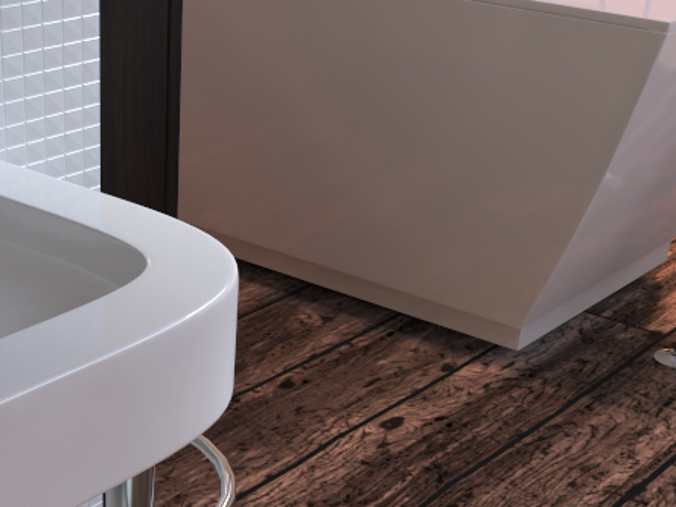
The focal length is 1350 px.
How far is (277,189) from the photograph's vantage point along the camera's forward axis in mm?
2591

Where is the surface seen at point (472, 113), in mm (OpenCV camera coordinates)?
(218, -227, 2271)

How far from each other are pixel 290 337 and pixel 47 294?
5.48 ft

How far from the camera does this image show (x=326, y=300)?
2.68 meters

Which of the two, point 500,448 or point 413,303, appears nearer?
point 500,448

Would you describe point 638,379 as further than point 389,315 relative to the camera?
No

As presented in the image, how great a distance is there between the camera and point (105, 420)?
68 centimetres

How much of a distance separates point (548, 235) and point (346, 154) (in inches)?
16.0

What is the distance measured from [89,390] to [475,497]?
144cm

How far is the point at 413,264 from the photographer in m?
2.47

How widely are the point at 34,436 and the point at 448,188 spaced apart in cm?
176

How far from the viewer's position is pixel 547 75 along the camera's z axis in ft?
7.13

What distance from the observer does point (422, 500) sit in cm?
201

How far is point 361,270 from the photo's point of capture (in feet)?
8.36

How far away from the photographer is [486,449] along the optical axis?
85.2 inches

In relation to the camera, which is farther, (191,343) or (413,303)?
(413,303)

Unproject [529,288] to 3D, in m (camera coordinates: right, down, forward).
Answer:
(0.32, 0.06, 2.34)

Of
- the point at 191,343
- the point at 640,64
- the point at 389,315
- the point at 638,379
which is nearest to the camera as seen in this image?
the point at 191,343

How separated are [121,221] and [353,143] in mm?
1612

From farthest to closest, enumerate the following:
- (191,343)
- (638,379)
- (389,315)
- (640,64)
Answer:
(389,315), (638,379), (640,64), (191,343)

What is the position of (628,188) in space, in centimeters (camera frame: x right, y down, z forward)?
(48, -11, 231)

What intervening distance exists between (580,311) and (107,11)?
57.3 inches

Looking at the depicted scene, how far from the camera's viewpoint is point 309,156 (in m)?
2.51
